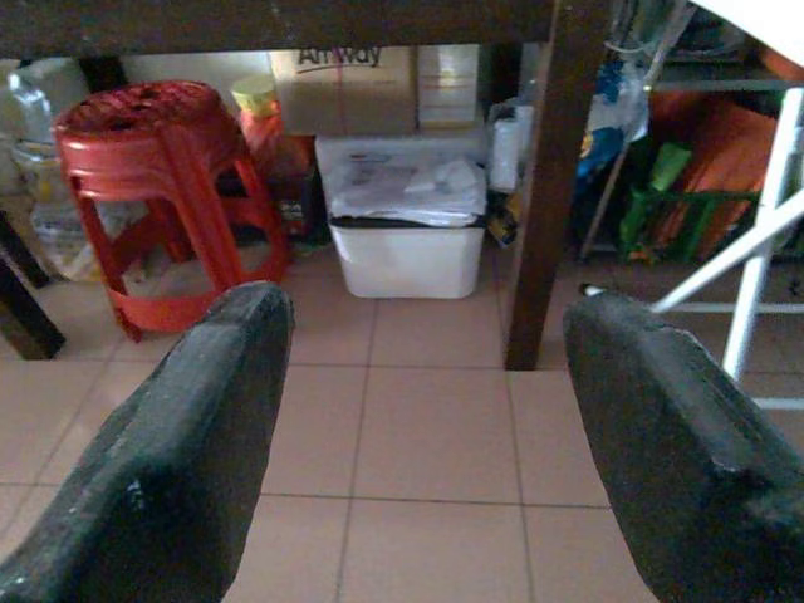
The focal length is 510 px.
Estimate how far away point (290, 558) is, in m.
0.77
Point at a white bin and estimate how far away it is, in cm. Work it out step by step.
Pixel: (386, 263)
Edges: (340, 258), (477, 264)
Apparent span = √((477 − 340)² + (264 − 258)²) = 137 px
True span ≈ 28.6 cm
Distance from the camera = focal length × true span ÷ apparent span = 510 × 28.6 ÷ 137 = 106.5 cm
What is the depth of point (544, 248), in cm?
77.9
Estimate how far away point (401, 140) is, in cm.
110.2
